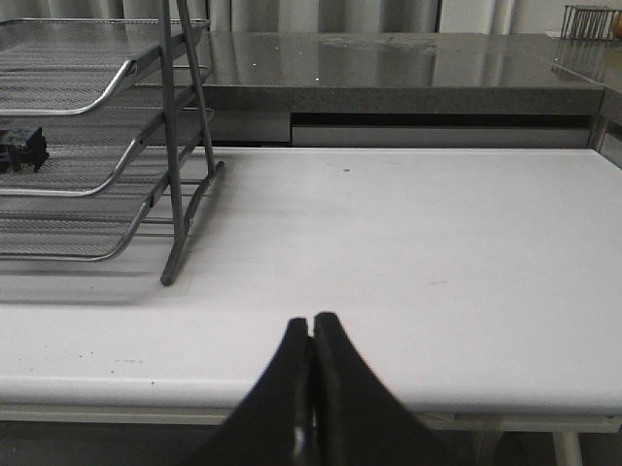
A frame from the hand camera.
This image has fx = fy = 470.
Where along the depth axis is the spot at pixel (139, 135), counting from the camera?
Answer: 39.2 cm
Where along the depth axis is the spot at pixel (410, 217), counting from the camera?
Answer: 55.2 cm
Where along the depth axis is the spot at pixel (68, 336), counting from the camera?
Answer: 37.5 cm
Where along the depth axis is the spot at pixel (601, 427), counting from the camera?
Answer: 33.0 cm
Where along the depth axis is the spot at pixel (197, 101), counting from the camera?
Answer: 56.3 cm
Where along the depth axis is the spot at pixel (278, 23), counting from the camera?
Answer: 113.5 cm
